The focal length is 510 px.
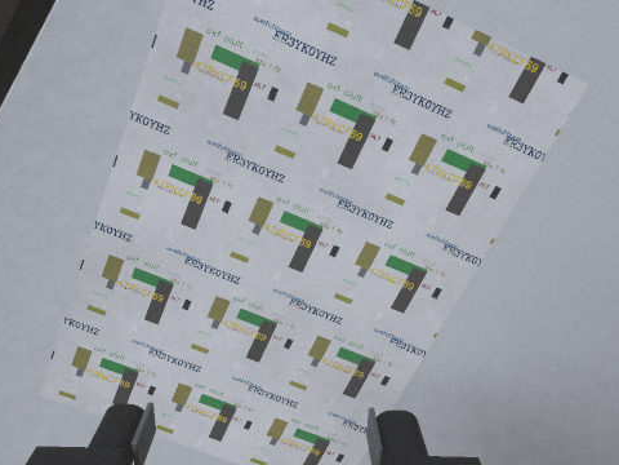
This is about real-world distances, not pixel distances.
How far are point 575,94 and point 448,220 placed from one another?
0.089 meters

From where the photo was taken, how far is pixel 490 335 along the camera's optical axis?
315 millimetres

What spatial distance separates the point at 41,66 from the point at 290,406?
0.242 metres

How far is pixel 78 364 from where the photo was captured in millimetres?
312

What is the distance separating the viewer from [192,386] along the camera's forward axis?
0.320 m

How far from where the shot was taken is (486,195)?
28.6 centimetres

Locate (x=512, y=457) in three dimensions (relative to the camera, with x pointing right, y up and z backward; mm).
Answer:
(133, -148, -346)

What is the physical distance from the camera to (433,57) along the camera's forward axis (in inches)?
10.27

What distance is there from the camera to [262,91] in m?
0.262

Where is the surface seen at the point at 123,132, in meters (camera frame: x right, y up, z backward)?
(-0.099, 0.053, -0.267)

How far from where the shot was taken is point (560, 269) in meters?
0.302

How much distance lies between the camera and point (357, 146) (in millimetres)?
274

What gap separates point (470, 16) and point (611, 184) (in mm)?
120

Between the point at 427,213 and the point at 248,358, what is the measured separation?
138 mm

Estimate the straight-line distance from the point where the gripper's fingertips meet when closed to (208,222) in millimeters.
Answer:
146

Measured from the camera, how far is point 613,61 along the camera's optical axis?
0.265m

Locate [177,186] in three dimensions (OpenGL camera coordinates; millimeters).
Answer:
(-72, 25, -277)

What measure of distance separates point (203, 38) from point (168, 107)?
3.9 cm

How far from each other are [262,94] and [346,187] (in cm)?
6.7
